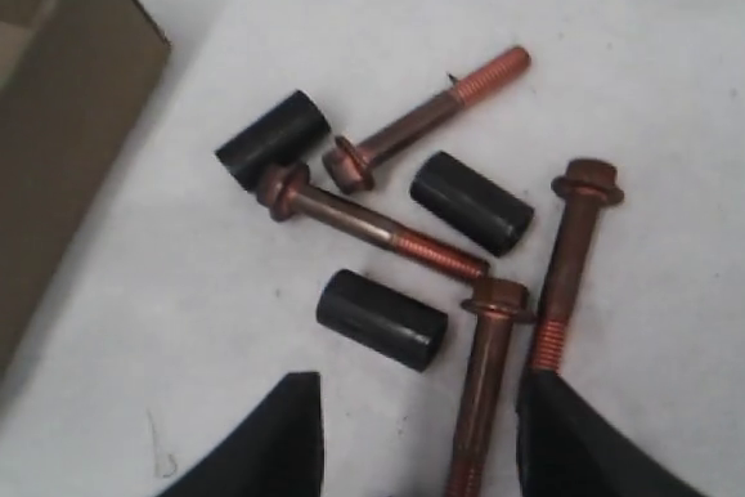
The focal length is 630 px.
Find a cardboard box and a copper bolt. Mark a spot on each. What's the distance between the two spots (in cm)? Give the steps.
Cardboard box: at (84, 54), depth ~ 18.7 cm
Copper bolt: at (350, 162), depth ~ 18.8 cm
Gap in the image plane ~ 8.3 cm
Depth gap = 18.8 - 18.7 = 0.1 cm
Total distance = sqrt(gap in the image plane**2 + depth gap**2) = sqrt(8.3**2 + 0.1**2) = 8.3 cm
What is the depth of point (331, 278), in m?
0.173
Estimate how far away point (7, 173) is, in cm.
17.2
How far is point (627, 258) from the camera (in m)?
0.181
